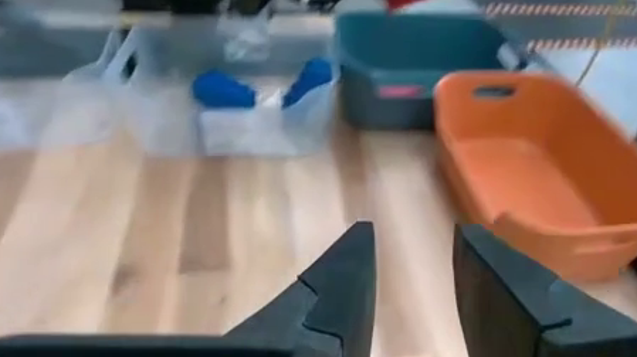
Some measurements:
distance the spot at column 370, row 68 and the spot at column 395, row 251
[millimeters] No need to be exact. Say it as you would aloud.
Two hundred eighty-four millimetres.

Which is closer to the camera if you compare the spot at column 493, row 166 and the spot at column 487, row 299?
The spot at column 487, row 299.

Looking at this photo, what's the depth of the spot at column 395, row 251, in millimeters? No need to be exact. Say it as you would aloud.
Three hundred sixty-nine millimetres.

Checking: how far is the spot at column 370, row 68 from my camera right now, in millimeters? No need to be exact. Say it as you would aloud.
Five hundred seventy-four millimetres.

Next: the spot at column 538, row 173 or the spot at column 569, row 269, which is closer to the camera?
The spot at column 569, row 269.

